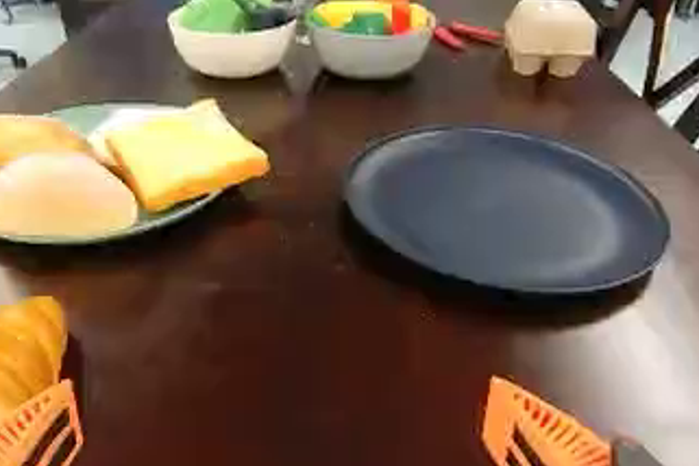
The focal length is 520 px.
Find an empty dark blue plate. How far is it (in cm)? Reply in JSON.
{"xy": [508, 207], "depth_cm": 44.1}
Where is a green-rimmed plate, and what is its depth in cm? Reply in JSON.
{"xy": [88, 236], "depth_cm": 39.0}
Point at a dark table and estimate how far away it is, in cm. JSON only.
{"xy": [262, 314], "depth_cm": 35.3}
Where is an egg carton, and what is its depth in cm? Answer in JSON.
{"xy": [549, 33], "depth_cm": 66.2}
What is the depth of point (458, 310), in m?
0.356
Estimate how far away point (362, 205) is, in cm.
42.9
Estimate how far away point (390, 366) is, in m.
0.317
